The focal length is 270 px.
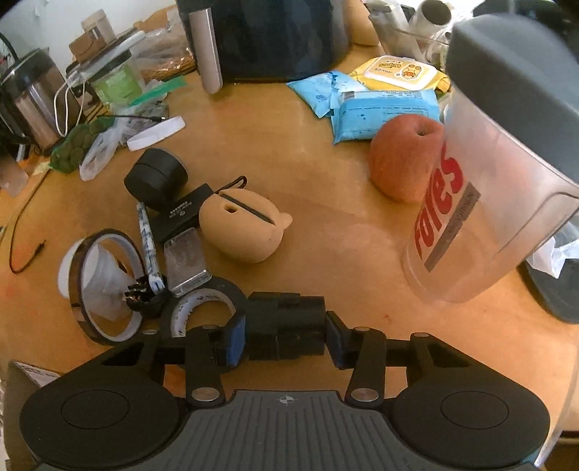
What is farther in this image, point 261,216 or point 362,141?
point 362,141

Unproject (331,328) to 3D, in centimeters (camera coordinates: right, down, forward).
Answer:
(2.0, 3.4, 11.5)

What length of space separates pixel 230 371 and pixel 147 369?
128mm

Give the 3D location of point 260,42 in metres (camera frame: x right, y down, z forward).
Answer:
(-0.036, -0.298, 0.300)

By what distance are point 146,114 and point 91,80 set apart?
0.530ft

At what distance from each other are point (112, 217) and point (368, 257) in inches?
11.26

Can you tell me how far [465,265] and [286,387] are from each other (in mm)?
138

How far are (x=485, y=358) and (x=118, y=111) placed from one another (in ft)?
1.918

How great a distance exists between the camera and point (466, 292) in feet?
0.488

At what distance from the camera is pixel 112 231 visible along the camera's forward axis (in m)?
0.179

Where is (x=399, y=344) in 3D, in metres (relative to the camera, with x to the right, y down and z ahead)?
(0.042, 0.035, 0.091)

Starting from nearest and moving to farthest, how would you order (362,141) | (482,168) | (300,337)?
1. (482,168)
2. (300,337)
3. (362,141)

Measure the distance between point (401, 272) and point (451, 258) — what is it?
0.070 m

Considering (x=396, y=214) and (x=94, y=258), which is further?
(x=396, y=214)

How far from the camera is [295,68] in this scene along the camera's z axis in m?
0.334

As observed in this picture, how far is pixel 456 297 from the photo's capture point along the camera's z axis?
0.518ft

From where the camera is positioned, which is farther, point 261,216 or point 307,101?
point 307,101

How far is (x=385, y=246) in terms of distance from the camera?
210 mm

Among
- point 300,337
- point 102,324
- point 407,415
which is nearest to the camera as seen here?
point 407,415

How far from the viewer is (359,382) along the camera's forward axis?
0.063m

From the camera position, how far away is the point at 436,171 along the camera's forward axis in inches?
4.58

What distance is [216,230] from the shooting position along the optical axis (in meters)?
0.196

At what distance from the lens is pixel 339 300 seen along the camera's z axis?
19.6cm
